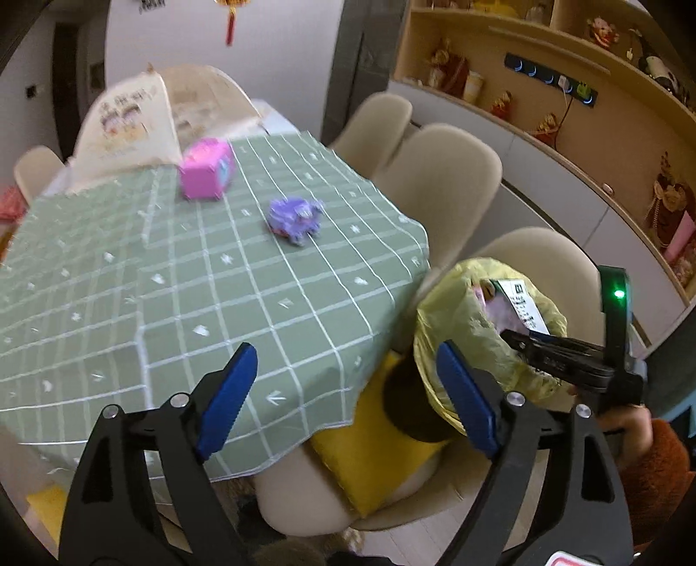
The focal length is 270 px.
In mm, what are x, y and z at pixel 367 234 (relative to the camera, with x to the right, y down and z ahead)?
(35, -67, 409)

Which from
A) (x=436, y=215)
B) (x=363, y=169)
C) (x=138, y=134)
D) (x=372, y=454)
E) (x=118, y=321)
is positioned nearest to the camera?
(x=118, y=321)

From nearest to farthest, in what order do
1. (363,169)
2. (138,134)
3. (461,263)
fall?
(461,263)
(138,134)
(363,169)

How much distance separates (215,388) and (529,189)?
100.0 centimetres

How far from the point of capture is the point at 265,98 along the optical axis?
1689 mm

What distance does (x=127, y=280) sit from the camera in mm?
270

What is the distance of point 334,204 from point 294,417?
1.128 feet

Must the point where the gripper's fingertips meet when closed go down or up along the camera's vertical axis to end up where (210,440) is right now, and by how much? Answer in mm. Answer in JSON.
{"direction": "down", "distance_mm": 18}

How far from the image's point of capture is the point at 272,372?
240 millimetres

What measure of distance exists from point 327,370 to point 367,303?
0.321 ft

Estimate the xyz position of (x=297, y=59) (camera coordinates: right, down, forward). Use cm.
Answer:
(-37.1, -169.0, 152.8)

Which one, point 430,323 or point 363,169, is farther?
point 363,169

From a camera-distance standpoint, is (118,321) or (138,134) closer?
(118,321)

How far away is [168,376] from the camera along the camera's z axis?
0.210 meters

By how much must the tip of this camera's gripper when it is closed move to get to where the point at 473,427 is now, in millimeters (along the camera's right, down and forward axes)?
(45, 17, -56)

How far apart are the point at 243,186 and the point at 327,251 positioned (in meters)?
0.228

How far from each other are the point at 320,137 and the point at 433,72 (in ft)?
4.247

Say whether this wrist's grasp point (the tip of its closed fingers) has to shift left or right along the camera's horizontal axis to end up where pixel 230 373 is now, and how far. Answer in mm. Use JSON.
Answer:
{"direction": "left", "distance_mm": 45}

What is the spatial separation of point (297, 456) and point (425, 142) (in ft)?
3.134

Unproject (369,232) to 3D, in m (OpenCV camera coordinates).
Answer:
(0.038, -0.072, 0.414)

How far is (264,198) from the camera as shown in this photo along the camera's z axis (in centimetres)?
43.4

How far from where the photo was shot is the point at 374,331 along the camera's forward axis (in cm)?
29.9

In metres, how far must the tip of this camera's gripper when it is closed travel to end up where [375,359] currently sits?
0.235

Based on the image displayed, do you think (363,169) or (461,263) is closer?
(461,263)

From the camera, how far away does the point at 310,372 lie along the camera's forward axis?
248mm

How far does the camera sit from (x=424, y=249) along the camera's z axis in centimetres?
41.1

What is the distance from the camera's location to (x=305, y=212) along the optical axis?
1.118ft
